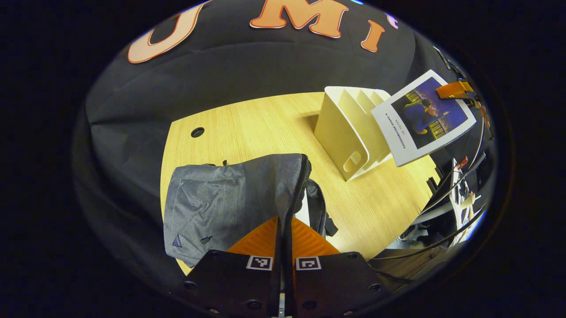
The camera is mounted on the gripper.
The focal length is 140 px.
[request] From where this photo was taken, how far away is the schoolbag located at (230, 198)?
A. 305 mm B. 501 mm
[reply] A
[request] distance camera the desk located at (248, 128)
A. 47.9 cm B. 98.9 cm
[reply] A
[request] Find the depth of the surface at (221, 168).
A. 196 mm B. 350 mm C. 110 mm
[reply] B
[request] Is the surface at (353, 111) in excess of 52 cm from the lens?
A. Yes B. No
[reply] B
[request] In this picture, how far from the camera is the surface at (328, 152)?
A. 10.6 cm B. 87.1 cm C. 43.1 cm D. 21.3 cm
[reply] C
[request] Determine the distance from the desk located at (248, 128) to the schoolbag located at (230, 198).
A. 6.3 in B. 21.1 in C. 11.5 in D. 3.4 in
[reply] C
